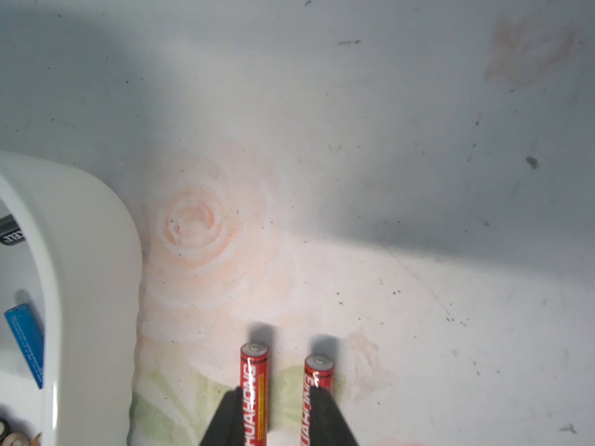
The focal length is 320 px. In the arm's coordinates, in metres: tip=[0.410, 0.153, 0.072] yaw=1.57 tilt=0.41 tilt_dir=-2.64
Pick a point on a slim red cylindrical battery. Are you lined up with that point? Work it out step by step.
Slim red cylindrical battery: pixel (255, 354)
Going straight down, the gripper lands at: (291, 315)
Offset right in the image ≈ -0.014 m
Offset up in the image ≈ -0.015 m
Image right, in the arm's axes = (cos(yaw), sin(yaw)) = (cos(1.57), sin(1.57)) = (0.001, 1.000)
Image up, in the arm's axes = (-sin(yaw), cos(yaw)) = (-1.000, 0.001)
Move = offset right × image right + offset up × image up = -0.014 × (0.001, 1.000) + (-0.015) × (-1.000, 0.001) = (0.015, -0.014) m
New position = tip + move = (0.410, 0.153) + (0.015, -0.014) = (0.425, 0.139) m
Distance to move = √(0.015² + (-0.014)²) = 0.021 m
Lined up (within 0.02 m)? 0.021 ≥ 0.02, so no
